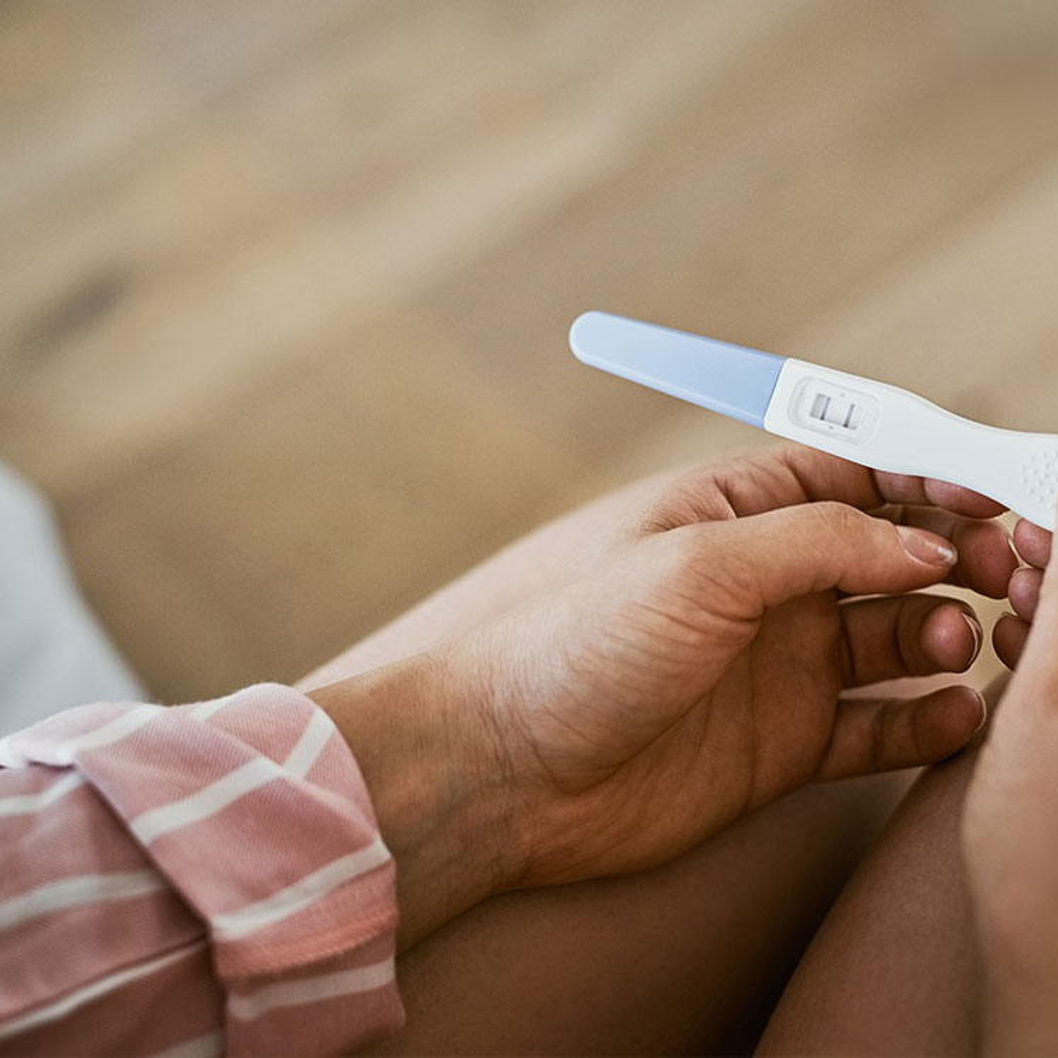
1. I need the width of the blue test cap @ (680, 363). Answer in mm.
About 14 millimeters.
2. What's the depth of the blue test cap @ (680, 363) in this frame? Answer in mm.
It's 355 millimeters away.
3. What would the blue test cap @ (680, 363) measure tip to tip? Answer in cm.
About 4.6 centimeters.
